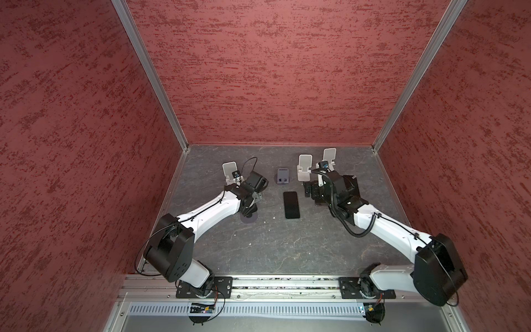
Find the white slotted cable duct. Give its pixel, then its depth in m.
(269, 312), 0.717 m
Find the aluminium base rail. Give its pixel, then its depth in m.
(135, 289), 0.773 m
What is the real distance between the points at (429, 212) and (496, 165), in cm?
32.1
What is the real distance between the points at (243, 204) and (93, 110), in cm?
55.5
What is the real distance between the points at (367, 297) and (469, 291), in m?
0.333
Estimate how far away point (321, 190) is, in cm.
74.8
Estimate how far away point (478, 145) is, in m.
0.657
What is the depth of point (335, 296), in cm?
74.1
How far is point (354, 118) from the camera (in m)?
1.108
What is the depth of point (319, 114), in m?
1.085
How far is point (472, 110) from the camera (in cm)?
67.4
